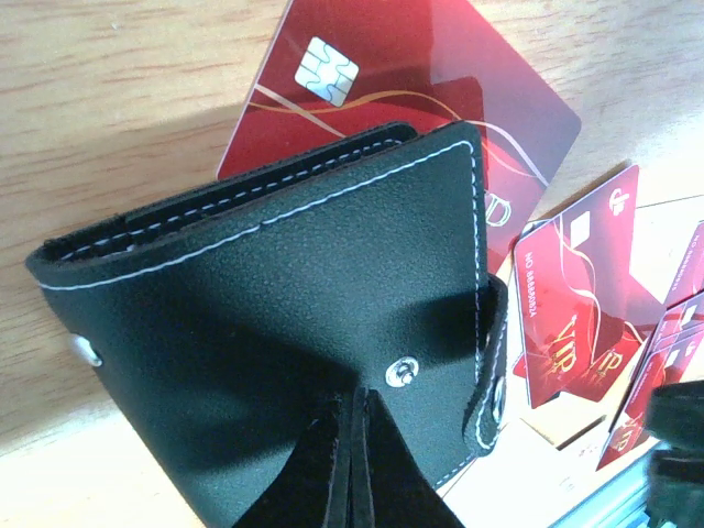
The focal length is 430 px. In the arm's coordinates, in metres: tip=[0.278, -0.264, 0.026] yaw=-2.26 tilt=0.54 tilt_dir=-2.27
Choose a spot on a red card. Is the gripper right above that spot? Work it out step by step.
Red card: pixel (350, 66)
Where the gripper would land: (318, 370)
Error right in the picture ≈ 0.007 m
Error up in the picture ≈ 0.070 m
Picture right, in the arm's axes = (cos(yaw), sin(yaw)) = (cos(-2.26), sin(-2.26)) = (-0.636, -0.772)
Picture up, in the arm's axes = (-sin(yaw), cos(yaw)) = (0.772, -0.636)
Move = error right × picture right + error up × picture up = 0.007 × (-0.636, -0.772) + 0.070 × (0.772, -0.636) = (0.050, -0.050) m
Goal = tip + move = (0.278, -0.264) + (0.050, -0.050) = (0.328, -0.314) m
Distance to move = √(0.050² + (-0.050)²) = 0.071 m
Lined up (within 0.02 m)? 0.071 ≥ 0.02, so no
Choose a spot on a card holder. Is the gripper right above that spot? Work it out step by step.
Card holder: pixel (231, 303)
Where the gripper would land: (318, 370)
Error right in the picture ≈ -0.023 m
Error up in the picture ≈ 0.036 m
Picture right, in the arm's axes = (cos(yaw), sin(yaw)) = (cos(-2.26), sin(-2.26)) = (-0.636, -0.772)
Picture up, in the arm's axes = (-sin(yaw), cos(yaw)) = (0.772, -0.636)
Move = error right × picture right + error up × picture up = -0.023 × (-0.636, -0.772) + 0.036 × (0.772, -0.636) = (0.042, -0.005) m
Goal = tip + move = (0.278, -0.264) + (0.042, -0.005) = (0.320, -0.269) m
Distance to move = √(0.042² + (-0.005)²) = 0.042 m
Lined up (within 0.02 m)? 0.042 ≥ 0.02, so no
